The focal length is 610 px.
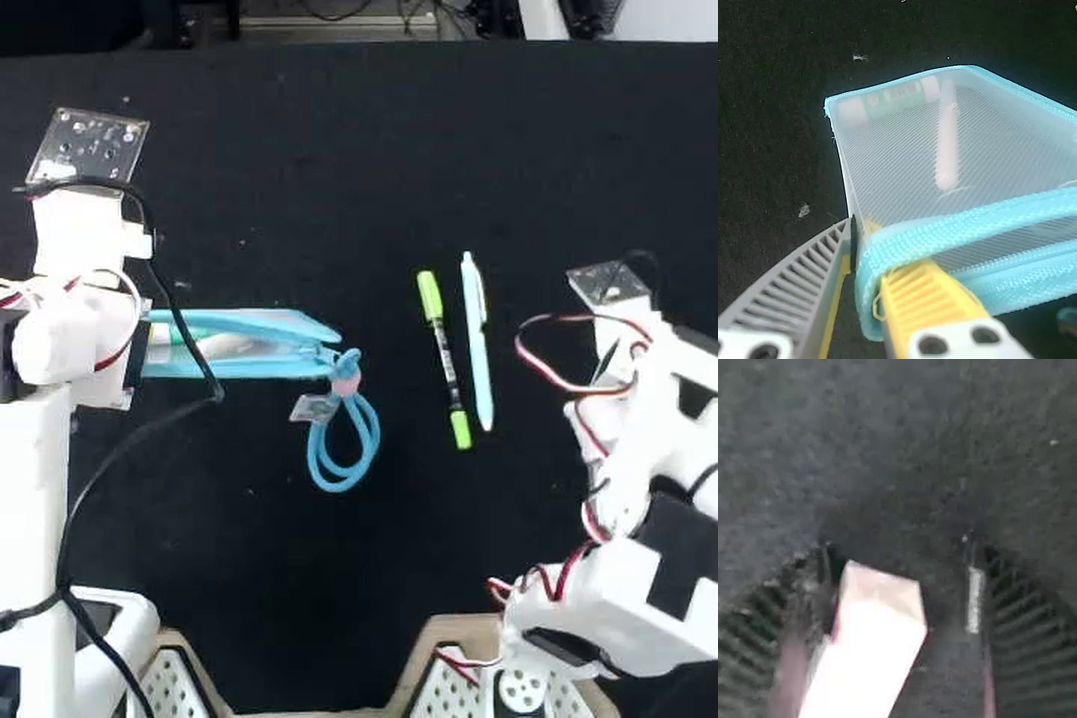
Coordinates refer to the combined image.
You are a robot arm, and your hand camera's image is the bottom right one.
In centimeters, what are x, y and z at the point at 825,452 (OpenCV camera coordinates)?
(-1.3, -1.5, 10.9)

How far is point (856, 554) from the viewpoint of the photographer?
120 mm

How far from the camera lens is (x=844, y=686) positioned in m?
0.128

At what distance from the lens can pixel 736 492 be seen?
0.113 meters

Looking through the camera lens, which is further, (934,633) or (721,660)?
(934,633)

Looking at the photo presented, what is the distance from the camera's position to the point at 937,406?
4.12 inches

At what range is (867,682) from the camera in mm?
127

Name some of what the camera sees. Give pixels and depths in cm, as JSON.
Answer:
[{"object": "pinkish-white eraser", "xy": [859, 682], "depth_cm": 12.7}]

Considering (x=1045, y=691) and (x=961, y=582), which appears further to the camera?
(x=961, y=582)

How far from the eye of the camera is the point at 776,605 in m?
0.110

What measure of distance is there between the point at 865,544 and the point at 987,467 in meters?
0.028

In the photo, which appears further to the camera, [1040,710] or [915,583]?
[915,583]

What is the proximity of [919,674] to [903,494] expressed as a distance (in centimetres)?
4.4

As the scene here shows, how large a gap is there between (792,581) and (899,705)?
1.69 inches

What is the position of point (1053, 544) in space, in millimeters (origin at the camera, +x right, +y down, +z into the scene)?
(30, 1, 119)

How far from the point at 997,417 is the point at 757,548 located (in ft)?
0.172

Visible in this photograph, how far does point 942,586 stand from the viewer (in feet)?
0.407

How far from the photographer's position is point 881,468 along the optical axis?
11.1cm
